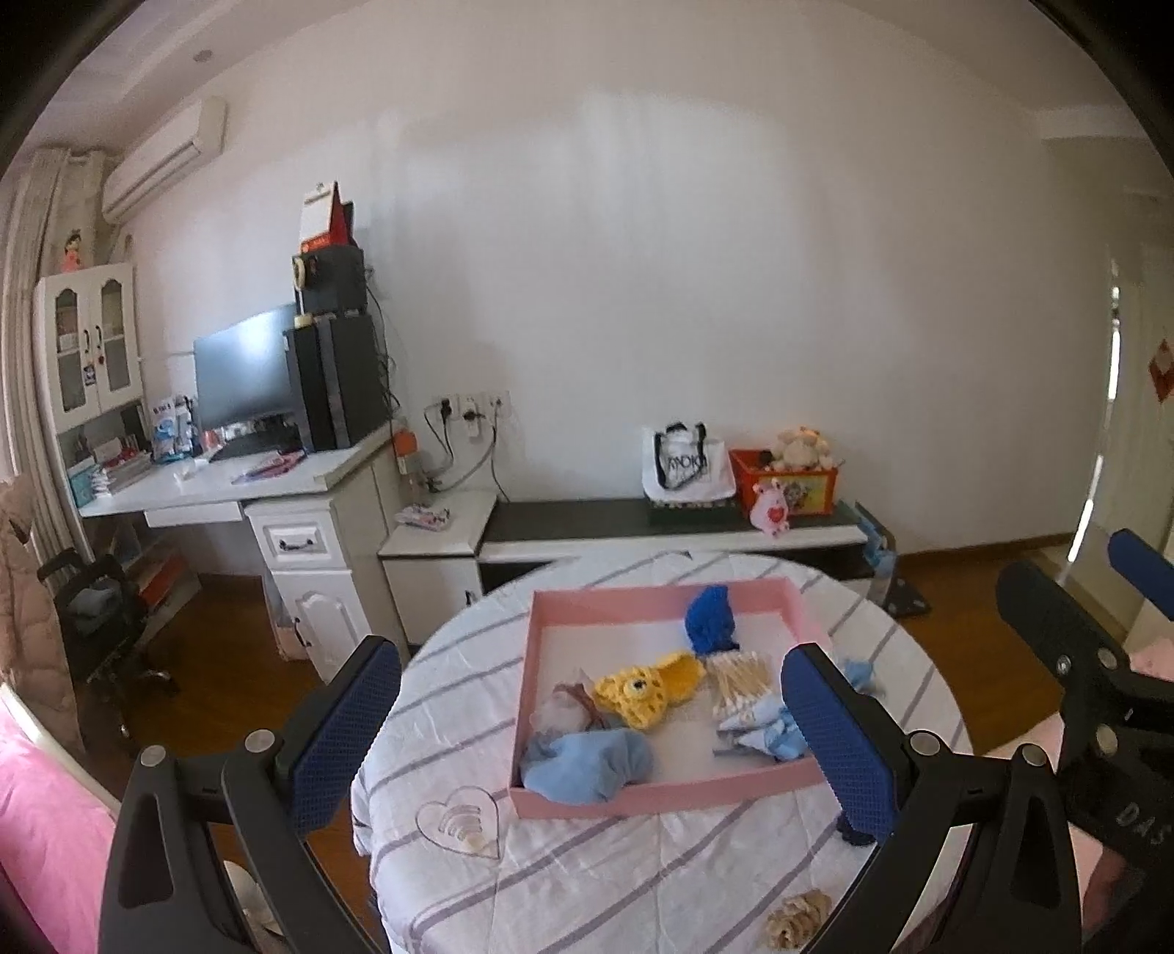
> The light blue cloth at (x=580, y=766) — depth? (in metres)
It's about 0.295 metres away.
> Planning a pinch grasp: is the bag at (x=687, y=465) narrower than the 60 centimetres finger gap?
yes
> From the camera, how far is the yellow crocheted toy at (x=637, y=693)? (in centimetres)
Its depth is about 38.4 centimetres.
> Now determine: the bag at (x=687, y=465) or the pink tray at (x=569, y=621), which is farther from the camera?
Looks like the bag.
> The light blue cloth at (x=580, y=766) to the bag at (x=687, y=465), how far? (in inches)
Approximately 51.3 inches.
